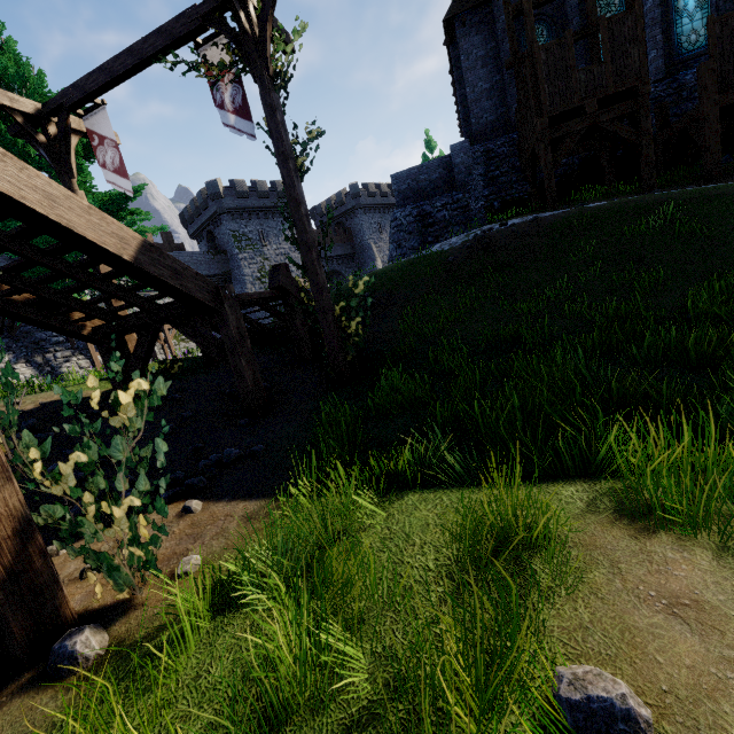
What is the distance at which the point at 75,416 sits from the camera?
7.46m

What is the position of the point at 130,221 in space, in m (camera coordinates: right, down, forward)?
(-7.10, -4.35, 11.00)

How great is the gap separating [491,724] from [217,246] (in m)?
47.0

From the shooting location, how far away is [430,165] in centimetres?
1961

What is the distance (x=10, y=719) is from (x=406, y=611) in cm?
231

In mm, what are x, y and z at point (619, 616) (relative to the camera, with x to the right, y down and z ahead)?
(1250, 1233, 1813)

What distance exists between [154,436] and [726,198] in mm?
13626

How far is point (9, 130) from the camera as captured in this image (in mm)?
8984

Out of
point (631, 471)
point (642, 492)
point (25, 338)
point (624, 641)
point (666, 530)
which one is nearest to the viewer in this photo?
point (624, 641)

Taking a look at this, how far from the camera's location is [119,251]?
5.04 metres

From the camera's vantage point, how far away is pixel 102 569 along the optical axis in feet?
9.39

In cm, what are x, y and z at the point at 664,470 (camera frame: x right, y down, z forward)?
(194, 68, 239)

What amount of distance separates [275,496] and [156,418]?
4.91 m

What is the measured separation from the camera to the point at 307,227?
749 cm

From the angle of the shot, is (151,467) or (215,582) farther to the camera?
(151,467)

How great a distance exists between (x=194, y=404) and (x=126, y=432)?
5.85 metres

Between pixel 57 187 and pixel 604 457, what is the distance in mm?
6491

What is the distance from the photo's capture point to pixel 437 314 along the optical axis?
392 inches

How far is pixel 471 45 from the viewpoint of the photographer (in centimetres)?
1845

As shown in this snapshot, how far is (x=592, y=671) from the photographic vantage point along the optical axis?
1477 mm

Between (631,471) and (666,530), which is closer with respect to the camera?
(666,530)

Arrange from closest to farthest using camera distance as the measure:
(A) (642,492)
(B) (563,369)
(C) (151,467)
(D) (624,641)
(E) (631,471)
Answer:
(D) (624,641) < (A) (642,492) < (E) (631,471) < (B) (563,369) < (C) (151,467)

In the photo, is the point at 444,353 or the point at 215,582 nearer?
the point at 215,582
